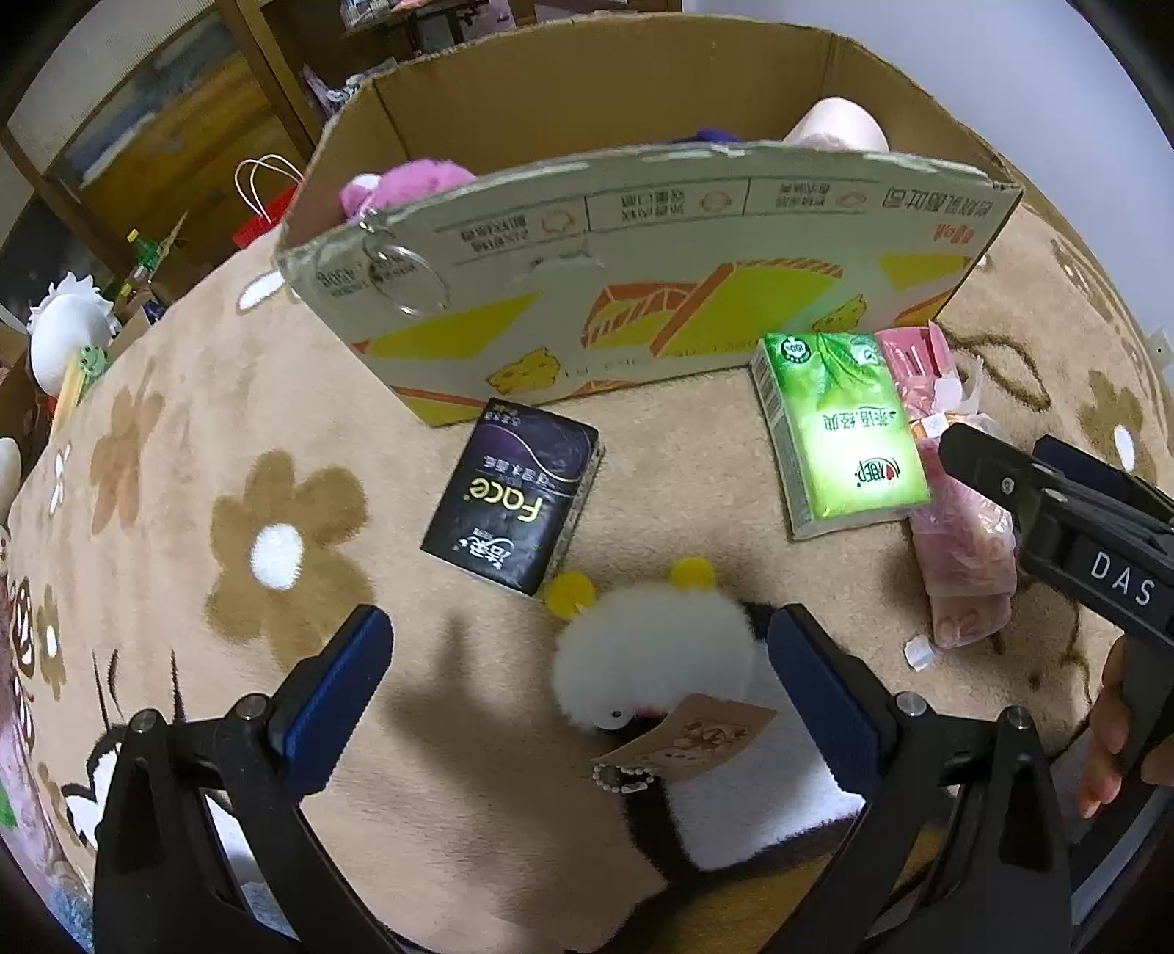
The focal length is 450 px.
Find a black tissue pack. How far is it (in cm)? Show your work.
Location: (514, 496)
Edges: (481, 576), (551, 412)
Size in the image = sqrt((551 - 481)^2 + (576 - 412)^2) = 178 px
True size: about 6.2 cm
Depth = focal length * true size / size in the image = 450 * 6.2 / 178 = 15.7 cm
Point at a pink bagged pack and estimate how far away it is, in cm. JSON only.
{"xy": [962, 558], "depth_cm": 12.1}
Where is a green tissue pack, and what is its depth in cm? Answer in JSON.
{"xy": [841, 426], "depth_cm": 13.6}
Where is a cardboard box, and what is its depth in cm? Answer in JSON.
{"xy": [661, 294], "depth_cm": 12.8}
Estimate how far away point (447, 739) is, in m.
0.147
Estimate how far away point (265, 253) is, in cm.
26.5
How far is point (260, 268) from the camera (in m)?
0.258
